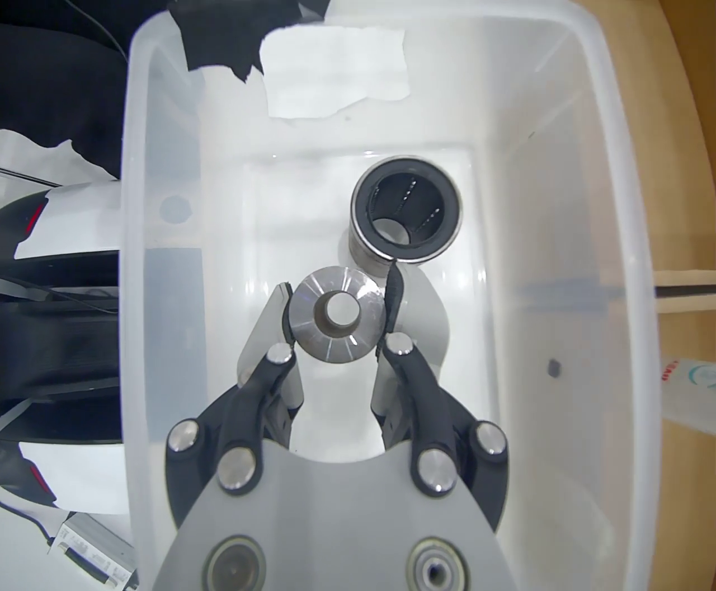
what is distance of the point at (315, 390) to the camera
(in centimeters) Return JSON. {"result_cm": 18.5}
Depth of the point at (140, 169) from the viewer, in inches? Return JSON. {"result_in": 3.8}
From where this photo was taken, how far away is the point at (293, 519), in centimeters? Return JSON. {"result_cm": 5.0}
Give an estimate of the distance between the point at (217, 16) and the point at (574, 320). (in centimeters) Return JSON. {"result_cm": 20.4}
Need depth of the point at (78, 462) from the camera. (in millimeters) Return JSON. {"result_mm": 399}
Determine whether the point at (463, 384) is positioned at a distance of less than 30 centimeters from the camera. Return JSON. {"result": true}
